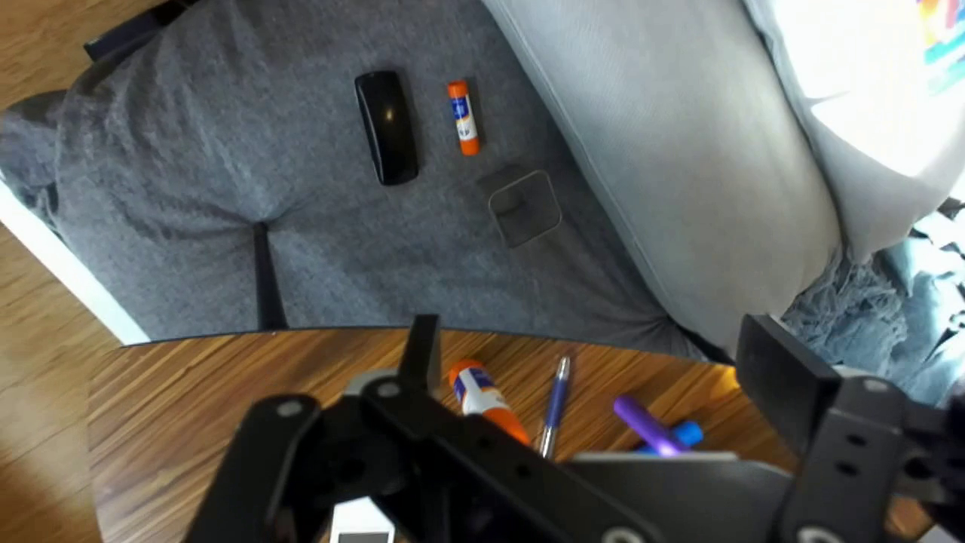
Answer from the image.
further back: the black case at (386, 128) or the remote at (361, 520) = black case
the black case at (386, 128)_width (metres) = 0.064
physical length of the black case at (386, 128) (metres) = 0.156
